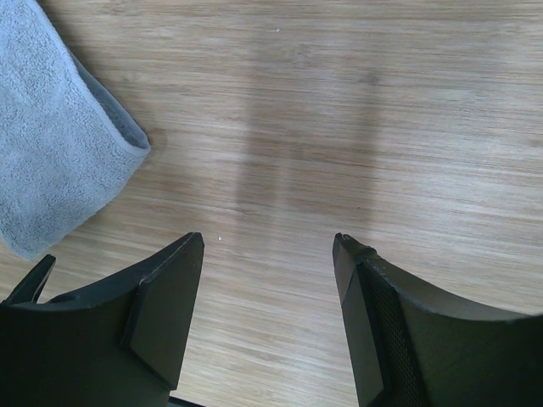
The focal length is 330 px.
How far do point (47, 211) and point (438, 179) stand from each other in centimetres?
23.4

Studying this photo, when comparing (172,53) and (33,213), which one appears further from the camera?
(33,213)

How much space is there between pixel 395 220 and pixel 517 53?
0.090m

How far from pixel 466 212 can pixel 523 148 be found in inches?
1.48

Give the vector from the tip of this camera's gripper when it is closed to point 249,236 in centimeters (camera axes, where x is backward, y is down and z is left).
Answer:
(-5.2, 0.2, 1.2)

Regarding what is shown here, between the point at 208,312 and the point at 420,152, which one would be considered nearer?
the point at 420,152

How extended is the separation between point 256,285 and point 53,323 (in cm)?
16.5

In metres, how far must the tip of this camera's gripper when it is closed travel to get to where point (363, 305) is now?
0.056

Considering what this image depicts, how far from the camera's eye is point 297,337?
0.702ft

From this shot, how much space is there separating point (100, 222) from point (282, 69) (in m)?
0.159

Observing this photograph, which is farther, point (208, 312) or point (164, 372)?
point (208, 312)

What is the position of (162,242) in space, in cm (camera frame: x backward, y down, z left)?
(-21.8, 2.6, 7.3)

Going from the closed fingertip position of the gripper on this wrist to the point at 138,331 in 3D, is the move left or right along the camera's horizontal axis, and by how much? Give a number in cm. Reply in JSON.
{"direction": "left", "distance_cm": 3.0}

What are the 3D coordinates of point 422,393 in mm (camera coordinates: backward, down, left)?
(-70, 40, -32)

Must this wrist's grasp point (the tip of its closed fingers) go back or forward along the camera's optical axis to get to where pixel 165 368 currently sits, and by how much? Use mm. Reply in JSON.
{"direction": "back", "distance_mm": 47}

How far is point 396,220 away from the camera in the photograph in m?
0.176

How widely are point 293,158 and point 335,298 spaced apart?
87 mm

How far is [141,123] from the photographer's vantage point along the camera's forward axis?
0.644 feet

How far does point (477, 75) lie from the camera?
0.483 feet

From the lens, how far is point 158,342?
3.78 inches

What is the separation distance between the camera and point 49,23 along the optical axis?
184mm

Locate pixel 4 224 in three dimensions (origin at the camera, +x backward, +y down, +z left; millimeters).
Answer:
(-223, 14, 182)

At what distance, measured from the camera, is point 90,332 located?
0.061 metres

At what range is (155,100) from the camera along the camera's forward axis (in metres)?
0.190

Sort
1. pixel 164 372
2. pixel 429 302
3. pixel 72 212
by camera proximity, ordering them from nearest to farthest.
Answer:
pixel 429 302 → pixel 164 372 → pixel 72 212

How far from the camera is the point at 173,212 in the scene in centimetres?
20.9

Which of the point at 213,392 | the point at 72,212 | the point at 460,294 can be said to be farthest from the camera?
the point at 213,392
